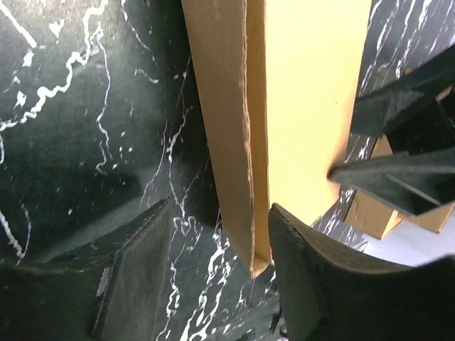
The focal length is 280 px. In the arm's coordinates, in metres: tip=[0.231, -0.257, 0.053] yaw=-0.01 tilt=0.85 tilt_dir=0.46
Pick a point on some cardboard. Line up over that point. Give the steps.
Cardboard: at (277, 77)
Where the gripper would land: (177, 182)
Error right in the image ≈ 0.020 m
Error up in the image ≈ 0.066 m
Image right, in the arm's axes = (cos(yaw), sin(yaw)) = (cos(-0.01), sin(-0.01)) = (1.000, -0.010)
Image up, in the arm's axes = (-sin(yaw), cos(yaw)) = (0.010, 1.000)
Move = error right × image right + error up × image up = 0.020 × (1.000, -0.010) + 0.066 × (0.010, 1.000) = (0.021, 0.066) m
New position = tip + move = (0.231, -0.257) + (0.021, 0.066) = (0.252, -0.191) m
Distance to move = √(0.021² + 0.066²) = 0.069 m
Lined up before moving (within 0.02 m)? 0.069 ≥ 0.02, so no
